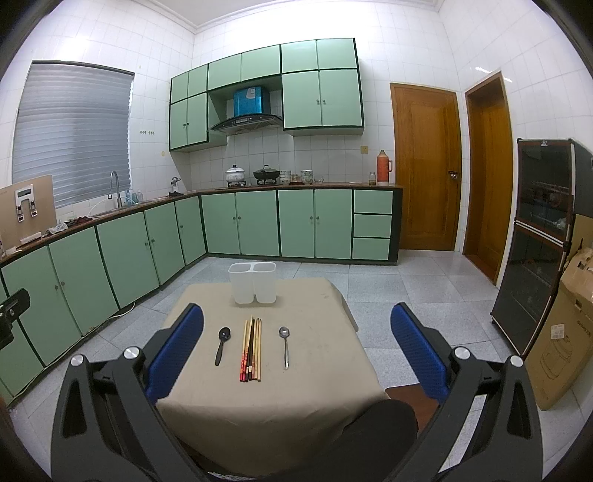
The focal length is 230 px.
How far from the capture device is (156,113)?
2060mm

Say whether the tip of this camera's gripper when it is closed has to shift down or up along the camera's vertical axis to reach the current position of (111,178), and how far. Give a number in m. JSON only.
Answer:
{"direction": "up", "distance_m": 0.615}

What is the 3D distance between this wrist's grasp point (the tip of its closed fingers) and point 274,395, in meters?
0.385

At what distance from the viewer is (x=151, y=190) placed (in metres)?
2.215

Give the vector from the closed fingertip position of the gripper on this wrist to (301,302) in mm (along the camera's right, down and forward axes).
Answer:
(10, 160, 611)

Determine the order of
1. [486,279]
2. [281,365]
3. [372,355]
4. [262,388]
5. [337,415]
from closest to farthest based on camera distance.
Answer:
[337,415] → [262,388] → [281,365] → [372,355] → [486,279]

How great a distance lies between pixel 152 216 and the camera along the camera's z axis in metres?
1.684

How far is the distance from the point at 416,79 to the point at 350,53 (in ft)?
2.982

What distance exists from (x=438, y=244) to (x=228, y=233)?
2527 mm

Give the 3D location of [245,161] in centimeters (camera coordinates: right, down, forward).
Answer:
(-65.7, -102.0, 269.1)

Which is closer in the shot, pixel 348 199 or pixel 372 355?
pixel 372 355

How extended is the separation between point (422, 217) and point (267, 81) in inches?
92.93

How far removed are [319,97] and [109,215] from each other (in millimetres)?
2099

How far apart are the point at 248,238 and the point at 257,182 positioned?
65.5 cm

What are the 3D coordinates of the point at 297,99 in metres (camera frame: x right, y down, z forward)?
(-0.008, -1.411, 1.920)

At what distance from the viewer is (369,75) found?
6.618 ft

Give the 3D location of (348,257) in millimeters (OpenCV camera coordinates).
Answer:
(506, 139, 2220)

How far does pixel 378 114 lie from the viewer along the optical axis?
7.107 feet

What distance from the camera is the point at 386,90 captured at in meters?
2.040

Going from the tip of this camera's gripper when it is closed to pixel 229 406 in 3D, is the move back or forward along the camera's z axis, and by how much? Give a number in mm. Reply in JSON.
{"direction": "forward", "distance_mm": 226}

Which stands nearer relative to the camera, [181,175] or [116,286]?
[116,286]

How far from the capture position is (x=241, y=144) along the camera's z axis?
2.634 meters

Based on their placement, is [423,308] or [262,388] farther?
[423,308]

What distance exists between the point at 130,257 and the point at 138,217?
0.338 meters

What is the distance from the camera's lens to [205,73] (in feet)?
6.512

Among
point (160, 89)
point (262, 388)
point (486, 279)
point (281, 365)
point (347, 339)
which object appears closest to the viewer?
point (262, 388)

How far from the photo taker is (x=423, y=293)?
63.21 inches
